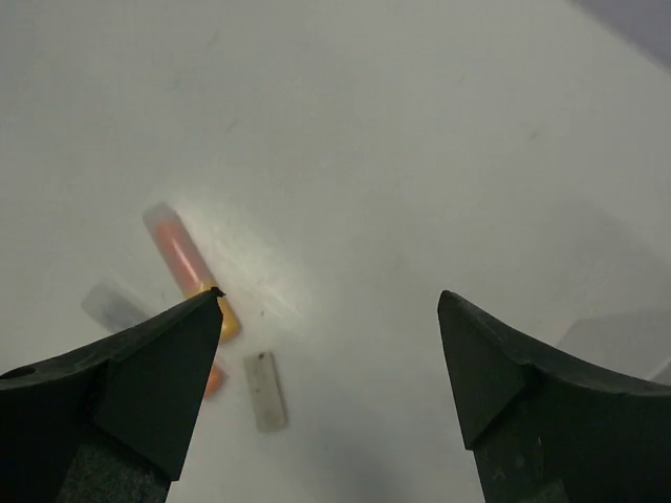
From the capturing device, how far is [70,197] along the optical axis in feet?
1.105

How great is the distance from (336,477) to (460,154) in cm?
28.1

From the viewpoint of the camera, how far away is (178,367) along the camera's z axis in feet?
0.367

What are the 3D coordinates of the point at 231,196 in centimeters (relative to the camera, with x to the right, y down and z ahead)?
(-9.5, -4.4, 34.4)

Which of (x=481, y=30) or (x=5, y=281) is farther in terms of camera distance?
(x=481, y=30)

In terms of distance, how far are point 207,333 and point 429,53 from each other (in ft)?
1.158

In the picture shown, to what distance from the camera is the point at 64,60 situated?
366 mm

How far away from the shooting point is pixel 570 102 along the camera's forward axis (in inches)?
15.09

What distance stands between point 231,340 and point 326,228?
0.380ft

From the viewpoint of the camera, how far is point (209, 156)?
352 millimetres

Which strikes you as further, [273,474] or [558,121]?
[558,121]

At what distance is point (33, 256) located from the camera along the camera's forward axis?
324 millimetres

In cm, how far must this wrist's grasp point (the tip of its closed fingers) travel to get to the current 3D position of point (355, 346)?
18.2

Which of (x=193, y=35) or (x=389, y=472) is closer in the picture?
(x=389, y=472)

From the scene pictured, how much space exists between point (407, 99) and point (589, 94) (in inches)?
6.92

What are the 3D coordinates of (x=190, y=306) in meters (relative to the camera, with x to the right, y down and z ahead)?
(-0.046, 0.017, 0.123)

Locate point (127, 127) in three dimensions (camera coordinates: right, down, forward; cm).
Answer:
(-18.9, -10.5, 35.4)

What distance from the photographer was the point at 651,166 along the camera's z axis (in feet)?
1.221

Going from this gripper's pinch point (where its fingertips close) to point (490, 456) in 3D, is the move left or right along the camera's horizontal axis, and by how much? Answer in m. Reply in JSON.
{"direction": "right", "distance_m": 0.041}

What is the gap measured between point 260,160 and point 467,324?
27.8cm

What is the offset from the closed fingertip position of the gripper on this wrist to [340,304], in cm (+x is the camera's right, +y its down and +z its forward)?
(0.2, 2.5, 17.9)

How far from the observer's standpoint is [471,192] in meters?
0.357

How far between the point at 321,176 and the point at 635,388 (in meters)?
0.307

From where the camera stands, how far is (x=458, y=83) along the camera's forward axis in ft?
1.252

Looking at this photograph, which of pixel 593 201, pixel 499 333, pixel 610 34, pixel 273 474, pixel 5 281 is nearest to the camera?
pixel 499 333

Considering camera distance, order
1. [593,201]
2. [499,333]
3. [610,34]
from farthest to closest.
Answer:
[610,34] → [593,201] → [499,333]

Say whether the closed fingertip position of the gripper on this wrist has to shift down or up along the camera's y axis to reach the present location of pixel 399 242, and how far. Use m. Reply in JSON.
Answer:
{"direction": "up", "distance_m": 0.024}
